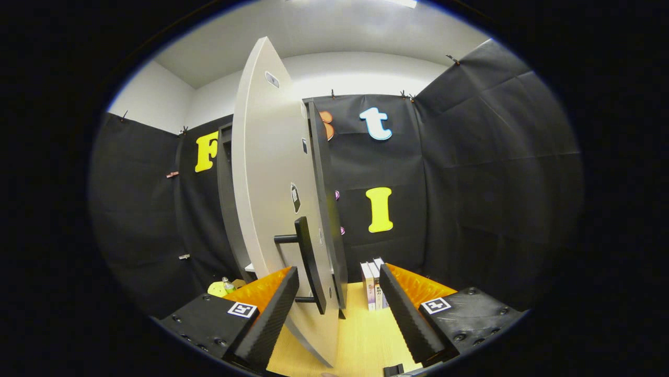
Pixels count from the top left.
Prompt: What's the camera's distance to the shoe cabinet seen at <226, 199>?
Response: 518 millimetres.

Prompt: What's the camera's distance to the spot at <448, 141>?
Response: 795 millimetres.

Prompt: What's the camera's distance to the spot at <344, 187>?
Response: 1023 millimetres.

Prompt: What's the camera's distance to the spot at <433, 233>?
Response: 1004 millimetres.

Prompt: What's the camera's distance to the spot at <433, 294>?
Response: 79 millimetres.

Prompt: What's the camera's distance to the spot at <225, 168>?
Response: 530 millimetres.

